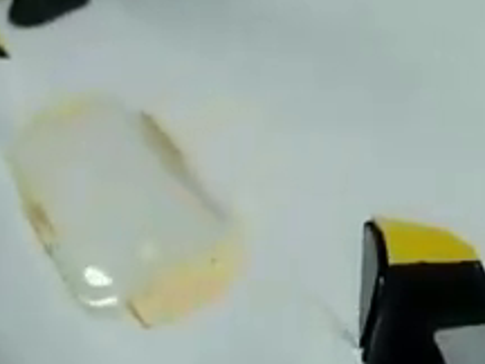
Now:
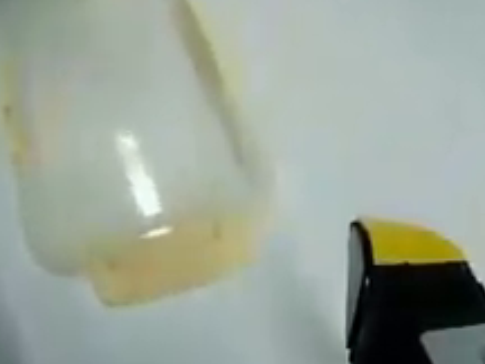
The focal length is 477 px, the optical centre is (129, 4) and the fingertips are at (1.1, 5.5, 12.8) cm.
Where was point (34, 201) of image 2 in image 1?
[66, 273]
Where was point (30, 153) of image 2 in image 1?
[56, 240]
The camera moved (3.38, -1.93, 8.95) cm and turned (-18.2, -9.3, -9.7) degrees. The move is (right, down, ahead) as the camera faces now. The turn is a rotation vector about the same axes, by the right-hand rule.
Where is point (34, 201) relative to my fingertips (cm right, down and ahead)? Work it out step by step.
In image 1: (66, 273)
Lens distortion: too large to triangulate
Depth ~ 20.1 cm
Right of the camera ~ -4.3 cm
Down from the camera ~ 9.0 cm
From the fingertips = (right, down, depth) - fingertips = (-4.3, 9.0, 20.1) - (1.1, 5.5, 12.8) = (-5.4, 3.5, 7.3) cm
Between the fingers? no
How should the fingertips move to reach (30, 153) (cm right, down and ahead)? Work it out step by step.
In image 1: (56, 240)
Lens distortion: too large to triangulate
Depth ~ 21.9 cm
Right of the camera ~ -4.8 cm
Down from the camera ~ 7.2 cm
From the fingertips = (right, down, depth) - fingertips = (-4.8, 7.2, 21.9) - (1.1, 5.5, 12.8) = (-5.9, 1.7, 9.1) cm
Between the fingers? no
